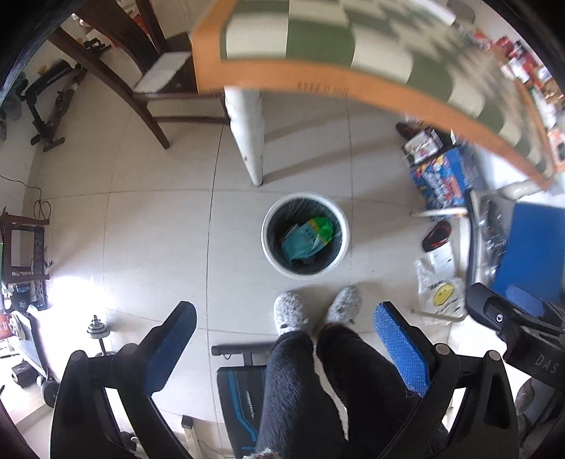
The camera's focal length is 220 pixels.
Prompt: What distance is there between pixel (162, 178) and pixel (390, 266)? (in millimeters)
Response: around 1117 millimeters

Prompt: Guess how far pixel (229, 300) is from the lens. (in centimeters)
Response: around 85 centimeters

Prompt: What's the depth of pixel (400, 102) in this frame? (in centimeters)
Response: around 21 centimeters

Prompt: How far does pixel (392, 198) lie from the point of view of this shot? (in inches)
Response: around 36 inches

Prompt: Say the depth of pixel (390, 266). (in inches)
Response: around 36 inches

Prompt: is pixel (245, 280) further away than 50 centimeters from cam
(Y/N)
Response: Y

